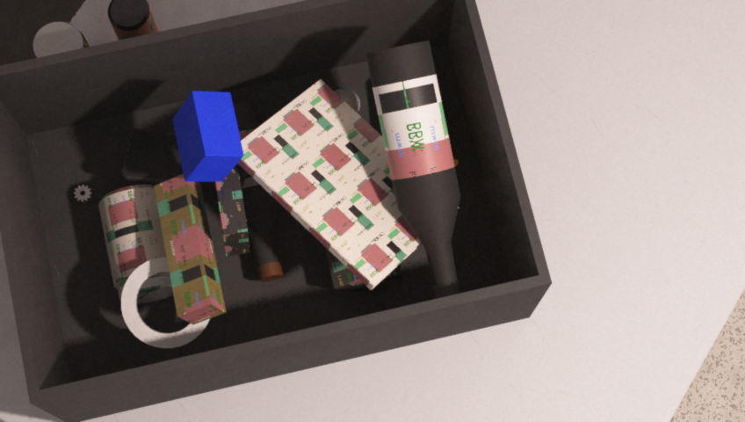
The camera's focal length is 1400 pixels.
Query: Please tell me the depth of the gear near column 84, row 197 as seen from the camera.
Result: The depth is 1.83 metres.
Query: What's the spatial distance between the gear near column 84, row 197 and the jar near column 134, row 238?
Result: Looks like 0.13 metres.
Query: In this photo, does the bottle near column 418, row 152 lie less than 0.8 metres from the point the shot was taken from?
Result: no
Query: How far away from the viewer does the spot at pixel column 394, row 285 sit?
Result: Roughly 1.82 metres from the viewpoint.
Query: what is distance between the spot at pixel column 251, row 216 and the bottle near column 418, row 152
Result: ~0.27 metres
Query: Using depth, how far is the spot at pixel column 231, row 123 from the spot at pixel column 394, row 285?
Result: Best guess: 0.33 metres.
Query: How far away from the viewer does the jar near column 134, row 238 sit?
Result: It's 1.74 metres away.
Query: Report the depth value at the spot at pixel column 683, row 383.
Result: 1.79 metres, roughly.
